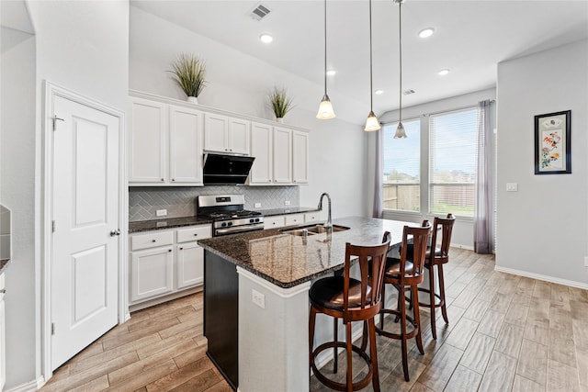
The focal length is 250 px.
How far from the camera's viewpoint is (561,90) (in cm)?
345

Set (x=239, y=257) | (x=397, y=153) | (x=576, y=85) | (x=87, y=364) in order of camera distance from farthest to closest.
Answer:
(x=397, y=153) → (x=576, y=85) → (x=87, y=364) → (x=239, y=257)

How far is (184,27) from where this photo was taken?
298 cm

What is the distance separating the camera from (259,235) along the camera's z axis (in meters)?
2.29

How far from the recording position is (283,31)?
3.09 m

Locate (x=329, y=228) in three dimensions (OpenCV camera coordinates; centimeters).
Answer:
(37, 33, 257)

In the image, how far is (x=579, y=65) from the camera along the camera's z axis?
10.9 feet

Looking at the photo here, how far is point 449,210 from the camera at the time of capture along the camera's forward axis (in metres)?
5.54

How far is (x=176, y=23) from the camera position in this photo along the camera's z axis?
2.91 m

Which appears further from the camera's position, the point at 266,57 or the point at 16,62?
the point at 266,57

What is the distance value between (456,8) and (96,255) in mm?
4394

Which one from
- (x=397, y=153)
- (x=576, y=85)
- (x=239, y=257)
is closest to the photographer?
(x=239, y=257)

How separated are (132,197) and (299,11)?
2.92 metres

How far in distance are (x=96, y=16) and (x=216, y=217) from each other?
2.32m

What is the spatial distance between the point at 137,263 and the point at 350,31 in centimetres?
368

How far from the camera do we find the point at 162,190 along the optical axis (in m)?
3.33

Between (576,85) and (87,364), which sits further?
(576,85)

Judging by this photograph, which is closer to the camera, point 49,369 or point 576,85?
point 49,369

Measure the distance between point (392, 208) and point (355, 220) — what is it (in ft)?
12.4

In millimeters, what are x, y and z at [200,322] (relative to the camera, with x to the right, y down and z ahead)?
(-942, 1281, 2518)

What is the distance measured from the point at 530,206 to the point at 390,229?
2.76 m

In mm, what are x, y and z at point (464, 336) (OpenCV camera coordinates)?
(1551, 1279, 2268)

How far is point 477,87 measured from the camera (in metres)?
4.90
